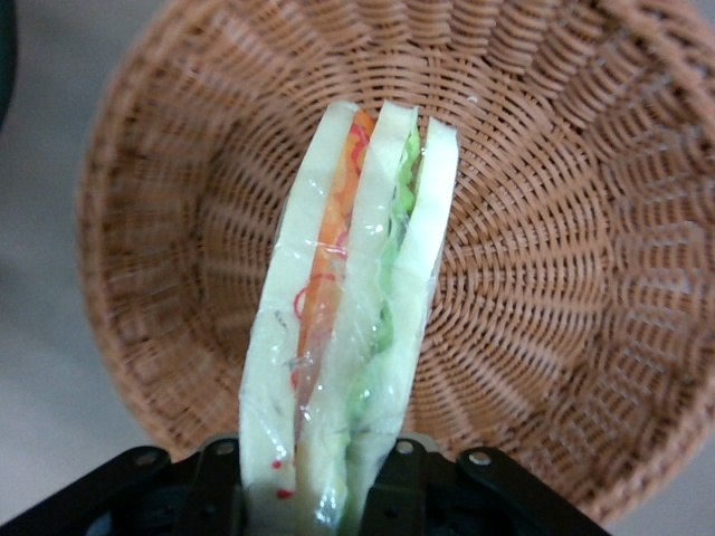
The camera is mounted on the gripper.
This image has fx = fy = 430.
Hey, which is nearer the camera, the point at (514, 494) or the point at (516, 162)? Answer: The point at (514, 494) is the nearer one.
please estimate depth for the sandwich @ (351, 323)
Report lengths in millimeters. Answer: About 118 mm.
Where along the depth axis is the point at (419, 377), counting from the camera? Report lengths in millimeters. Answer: It's 242 mm away.
